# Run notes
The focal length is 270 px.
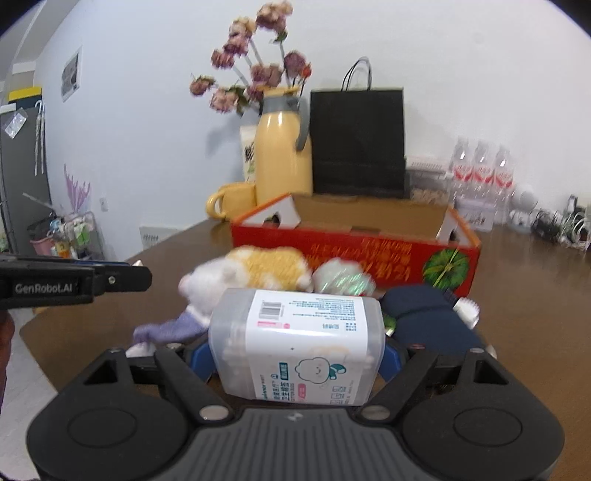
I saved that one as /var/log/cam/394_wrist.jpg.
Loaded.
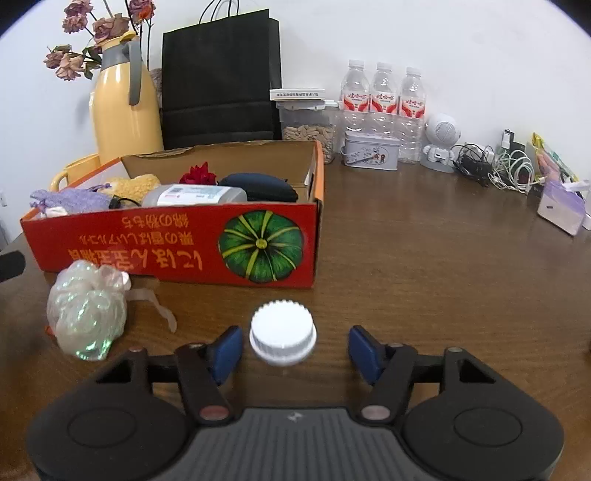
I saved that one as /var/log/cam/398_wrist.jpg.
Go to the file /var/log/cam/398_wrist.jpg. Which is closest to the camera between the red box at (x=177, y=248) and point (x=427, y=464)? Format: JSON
{"result": "point (x=427, y=464)"}
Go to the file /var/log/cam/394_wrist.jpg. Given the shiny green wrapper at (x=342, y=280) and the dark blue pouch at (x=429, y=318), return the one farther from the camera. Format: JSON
{"result": "shiny green wrapper"}
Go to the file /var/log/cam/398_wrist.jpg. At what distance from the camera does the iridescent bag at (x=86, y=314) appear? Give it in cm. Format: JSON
{"result_cm": 12.8}
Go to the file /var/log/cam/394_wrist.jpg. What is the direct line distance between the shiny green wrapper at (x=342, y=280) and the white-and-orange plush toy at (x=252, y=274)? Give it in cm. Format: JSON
{"result_cm": 9.2}
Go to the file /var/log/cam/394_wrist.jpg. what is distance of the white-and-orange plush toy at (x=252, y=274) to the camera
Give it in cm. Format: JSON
{"result_cm": 28.0}
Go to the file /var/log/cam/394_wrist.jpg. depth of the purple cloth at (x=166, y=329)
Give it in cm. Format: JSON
{"result_cm": 23.7}
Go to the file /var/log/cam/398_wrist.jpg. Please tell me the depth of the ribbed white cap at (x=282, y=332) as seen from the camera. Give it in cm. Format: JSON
{"result_cm": 15.3}
